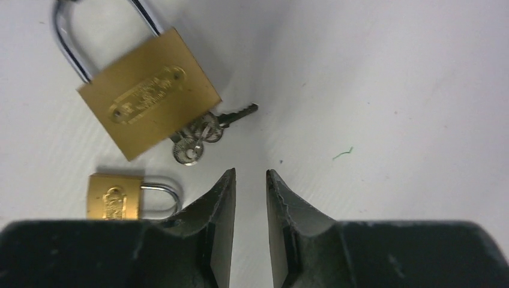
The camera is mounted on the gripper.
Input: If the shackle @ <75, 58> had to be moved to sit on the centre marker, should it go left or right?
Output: right
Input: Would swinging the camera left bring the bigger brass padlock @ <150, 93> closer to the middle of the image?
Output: yes
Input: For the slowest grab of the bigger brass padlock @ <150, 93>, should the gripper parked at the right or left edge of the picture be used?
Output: right
